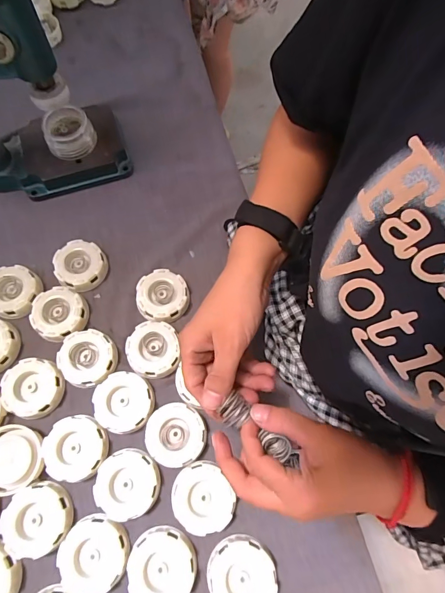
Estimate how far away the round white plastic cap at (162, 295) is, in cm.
43.2
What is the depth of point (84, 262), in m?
0.438
